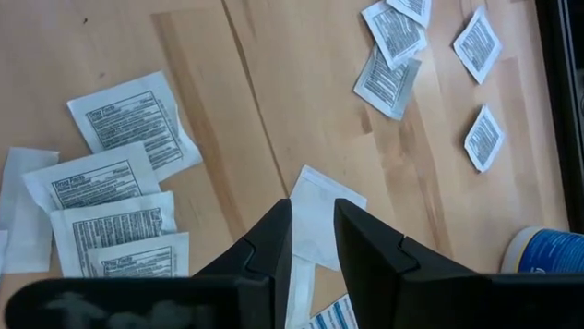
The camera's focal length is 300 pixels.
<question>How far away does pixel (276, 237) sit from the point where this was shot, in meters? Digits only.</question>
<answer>0.076</answer>
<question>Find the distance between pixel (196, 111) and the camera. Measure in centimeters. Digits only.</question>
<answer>17.9</answer>
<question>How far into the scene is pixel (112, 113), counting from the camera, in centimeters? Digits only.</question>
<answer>15.8</answer>
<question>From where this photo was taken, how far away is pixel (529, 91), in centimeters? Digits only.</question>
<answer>33.3</answer>
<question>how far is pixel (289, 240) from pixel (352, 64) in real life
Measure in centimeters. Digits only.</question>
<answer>17.8</answer>
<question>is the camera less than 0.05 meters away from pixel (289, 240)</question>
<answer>Nope.</answer>
